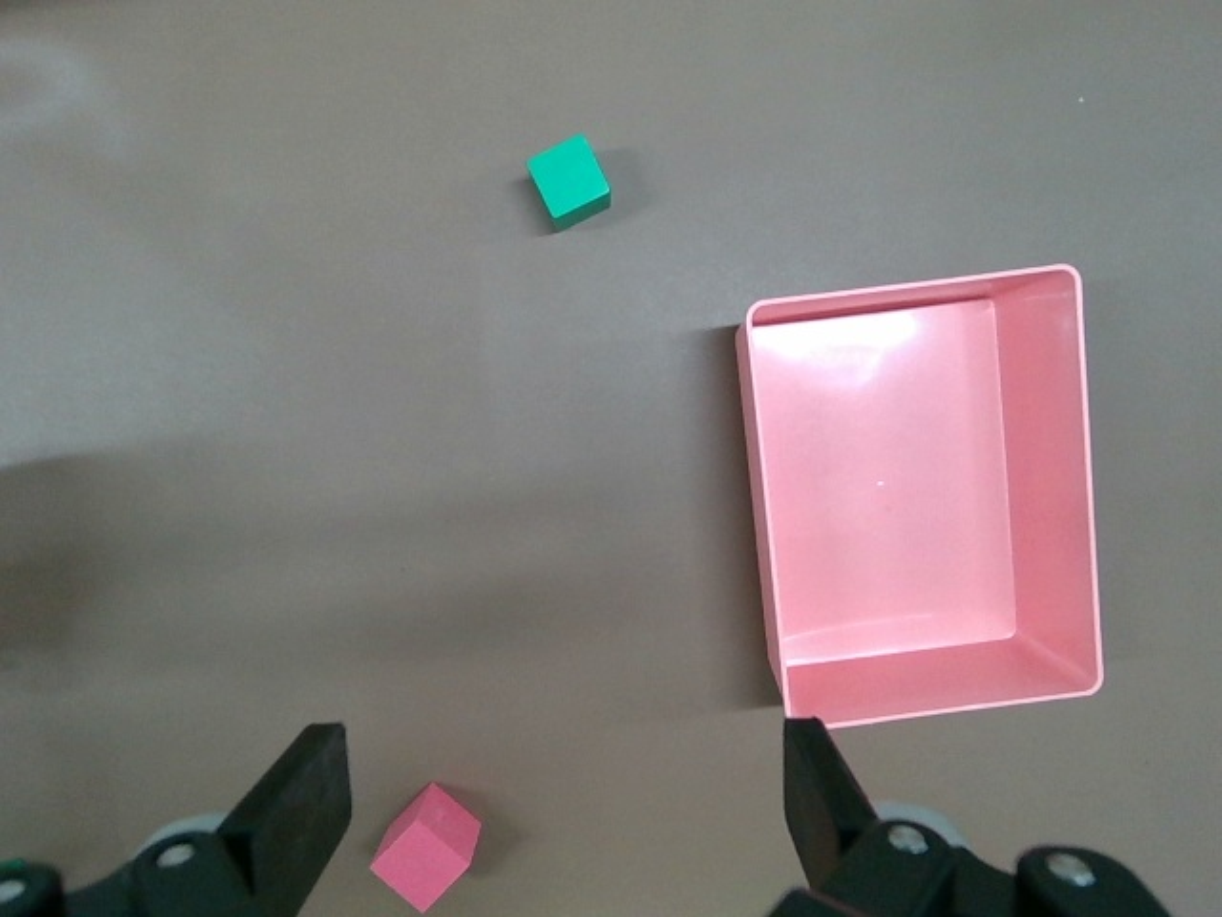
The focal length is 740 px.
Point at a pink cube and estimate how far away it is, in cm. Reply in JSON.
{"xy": [426, 851], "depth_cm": 59.8}
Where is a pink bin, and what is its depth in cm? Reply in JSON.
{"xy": [919, 434], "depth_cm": 63.2}
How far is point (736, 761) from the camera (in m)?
0.661
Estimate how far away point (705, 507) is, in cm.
63.6
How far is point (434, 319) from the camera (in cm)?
61.6
